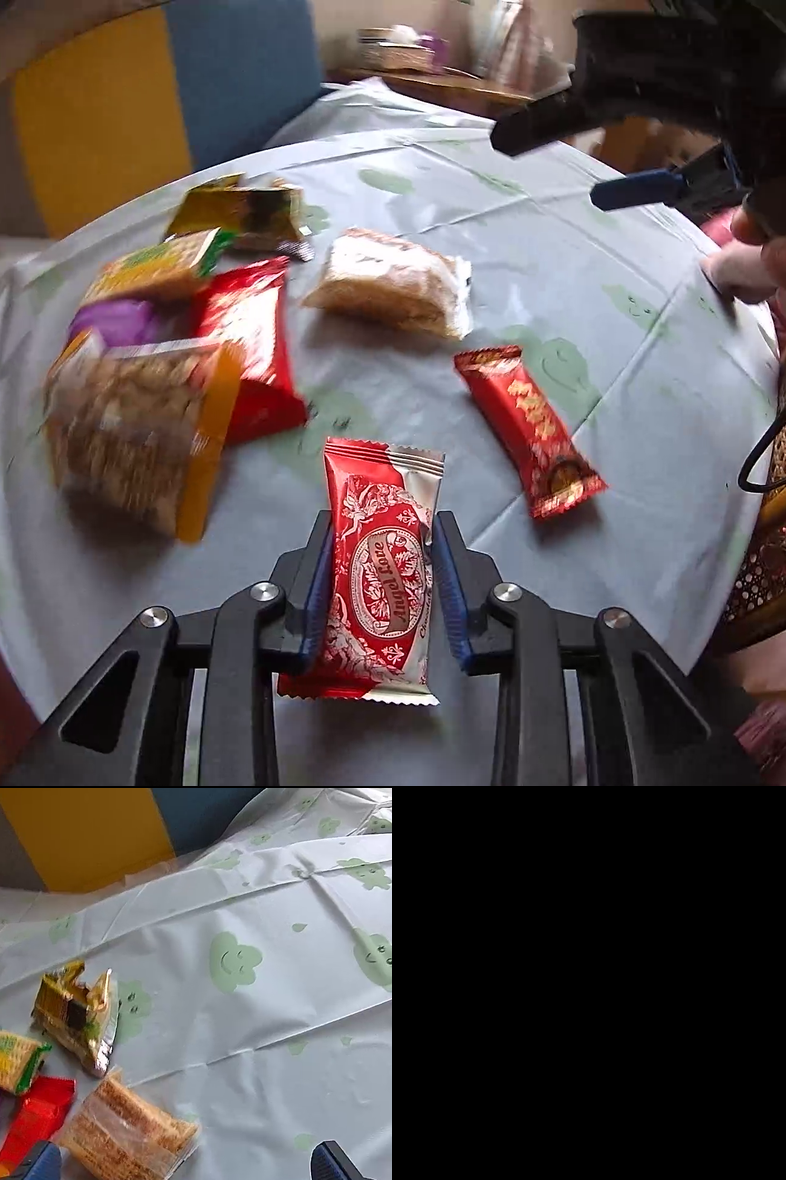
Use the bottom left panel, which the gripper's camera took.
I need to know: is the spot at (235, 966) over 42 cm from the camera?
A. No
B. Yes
A.
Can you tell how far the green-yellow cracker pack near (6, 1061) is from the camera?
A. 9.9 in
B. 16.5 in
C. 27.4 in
A.
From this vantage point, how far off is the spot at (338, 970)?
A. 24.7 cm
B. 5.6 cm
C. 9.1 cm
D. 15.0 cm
A.
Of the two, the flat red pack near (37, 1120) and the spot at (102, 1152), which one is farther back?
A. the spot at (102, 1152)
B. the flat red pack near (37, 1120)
B.
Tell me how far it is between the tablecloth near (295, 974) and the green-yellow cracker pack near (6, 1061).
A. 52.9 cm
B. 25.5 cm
B.
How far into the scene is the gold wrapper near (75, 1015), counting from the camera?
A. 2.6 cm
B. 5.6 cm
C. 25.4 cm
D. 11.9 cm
C.
